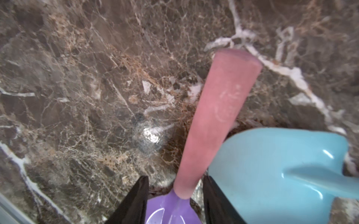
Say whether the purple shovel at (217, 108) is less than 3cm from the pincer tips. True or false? False.
